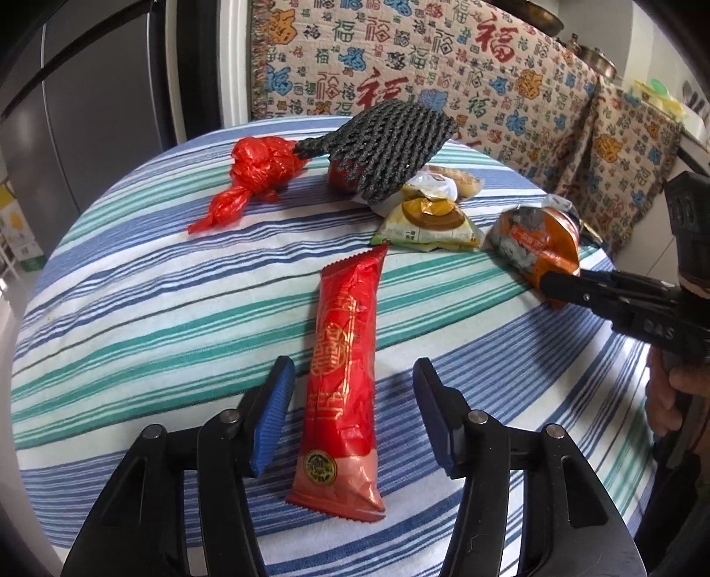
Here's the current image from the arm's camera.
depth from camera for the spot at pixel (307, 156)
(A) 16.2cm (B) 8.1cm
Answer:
A
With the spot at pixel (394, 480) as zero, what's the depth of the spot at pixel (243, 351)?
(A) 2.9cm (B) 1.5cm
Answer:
A
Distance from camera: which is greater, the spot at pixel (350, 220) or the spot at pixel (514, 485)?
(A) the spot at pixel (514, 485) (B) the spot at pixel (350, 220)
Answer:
B
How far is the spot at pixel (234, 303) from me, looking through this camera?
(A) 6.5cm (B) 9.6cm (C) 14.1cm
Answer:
C
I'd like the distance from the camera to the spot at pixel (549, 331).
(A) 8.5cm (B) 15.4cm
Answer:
B
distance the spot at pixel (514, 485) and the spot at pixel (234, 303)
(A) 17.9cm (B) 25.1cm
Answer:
A
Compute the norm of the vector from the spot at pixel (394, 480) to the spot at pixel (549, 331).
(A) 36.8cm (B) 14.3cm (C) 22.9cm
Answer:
B
